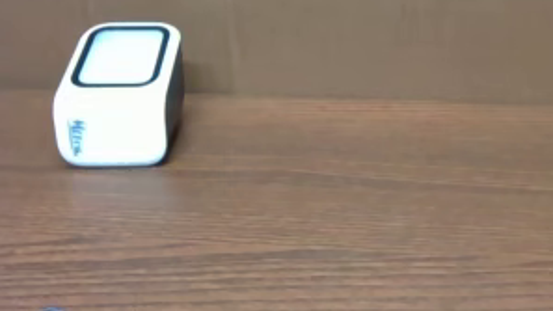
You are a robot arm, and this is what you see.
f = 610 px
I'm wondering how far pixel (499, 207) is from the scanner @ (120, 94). 31.5 centimeters
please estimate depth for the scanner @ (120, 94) 51.0 centimeters
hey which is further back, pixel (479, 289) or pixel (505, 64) pixel (505, 64)
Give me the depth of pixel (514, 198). 45.3 centimeters
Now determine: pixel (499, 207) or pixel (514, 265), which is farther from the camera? pixel (499, 207)
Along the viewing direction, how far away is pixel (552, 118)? 57.2 centimeters
